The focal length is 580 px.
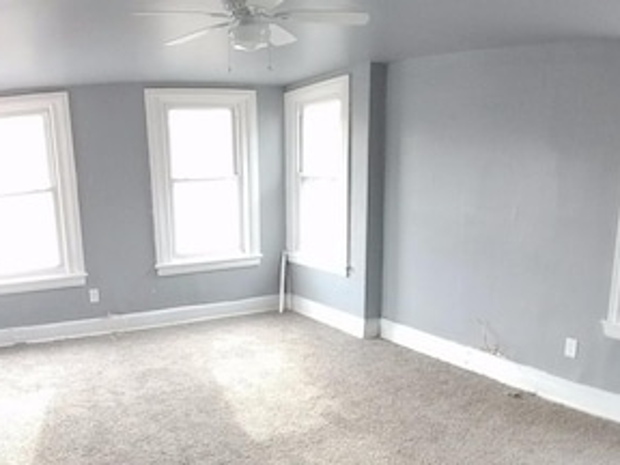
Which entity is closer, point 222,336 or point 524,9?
point 524,9

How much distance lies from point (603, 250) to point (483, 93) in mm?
1282

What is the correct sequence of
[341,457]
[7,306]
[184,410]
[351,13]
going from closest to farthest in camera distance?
[351,13] < [341,457] < [184,410] < [7,306]

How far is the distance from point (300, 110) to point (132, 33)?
2.68m

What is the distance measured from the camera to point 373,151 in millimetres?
4798

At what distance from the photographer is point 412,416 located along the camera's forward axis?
349 centimetres

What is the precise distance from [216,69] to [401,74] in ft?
4.70

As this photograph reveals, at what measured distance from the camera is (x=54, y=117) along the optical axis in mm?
4790

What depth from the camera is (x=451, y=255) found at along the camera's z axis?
4.36 metres

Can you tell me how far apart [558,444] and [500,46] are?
7.89 ft

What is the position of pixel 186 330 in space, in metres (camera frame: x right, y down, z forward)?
(-1.15, 0.90, 5.16)

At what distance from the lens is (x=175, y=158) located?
5304mm

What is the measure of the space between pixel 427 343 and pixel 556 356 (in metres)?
1.02

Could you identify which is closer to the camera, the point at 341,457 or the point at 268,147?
the point at 341,457

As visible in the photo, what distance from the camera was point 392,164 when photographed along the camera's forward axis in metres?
4.78

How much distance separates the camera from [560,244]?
3734 mm

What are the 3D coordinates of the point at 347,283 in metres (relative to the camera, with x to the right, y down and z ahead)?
(0.31, 0.45, 5.10)

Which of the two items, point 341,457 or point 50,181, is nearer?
point 341,457

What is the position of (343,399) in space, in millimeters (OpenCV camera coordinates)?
(202, 1088, 3726)

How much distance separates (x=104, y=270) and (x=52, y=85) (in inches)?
64.4

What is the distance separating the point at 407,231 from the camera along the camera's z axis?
15.4 feet

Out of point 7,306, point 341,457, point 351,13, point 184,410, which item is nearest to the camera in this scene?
point 351,13

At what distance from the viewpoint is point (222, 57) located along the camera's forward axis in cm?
399
